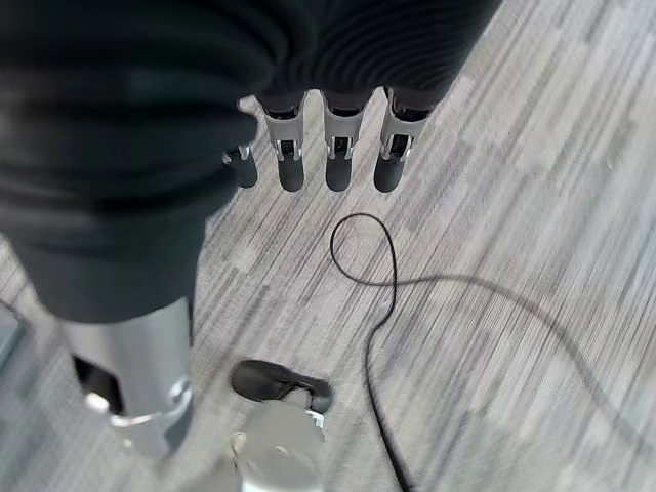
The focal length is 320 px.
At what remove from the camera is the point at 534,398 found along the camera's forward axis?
1.973 ft

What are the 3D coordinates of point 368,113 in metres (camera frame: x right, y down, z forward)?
(0.113, -0.299, 0.654)

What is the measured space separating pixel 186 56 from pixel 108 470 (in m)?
0.746

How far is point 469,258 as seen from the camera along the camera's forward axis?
0.628m

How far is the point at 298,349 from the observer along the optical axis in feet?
1.975

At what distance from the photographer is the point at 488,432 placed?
0.594 metres

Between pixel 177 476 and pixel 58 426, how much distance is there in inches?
9.17

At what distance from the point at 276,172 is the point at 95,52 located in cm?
62.4

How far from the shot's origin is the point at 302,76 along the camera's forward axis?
0.076 metres

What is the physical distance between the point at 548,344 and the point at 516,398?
11.8 centimetres

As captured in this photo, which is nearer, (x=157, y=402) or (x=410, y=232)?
(x=157, y=402)

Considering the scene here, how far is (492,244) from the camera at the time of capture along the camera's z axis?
0.632m

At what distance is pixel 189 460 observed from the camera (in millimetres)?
576

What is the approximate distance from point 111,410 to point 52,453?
2.404 ft

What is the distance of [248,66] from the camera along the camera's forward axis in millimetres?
56

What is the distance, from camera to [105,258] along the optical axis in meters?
0.047

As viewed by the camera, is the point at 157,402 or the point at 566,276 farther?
the point at 566,276

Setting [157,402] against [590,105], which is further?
[590,105]

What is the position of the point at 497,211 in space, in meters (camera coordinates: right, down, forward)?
(0.365, -0.098, 0.640)

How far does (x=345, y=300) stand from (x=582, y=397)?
0.475m

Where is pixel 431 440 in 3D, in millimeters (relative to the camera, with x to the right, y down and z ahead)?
(215, 325, 590)
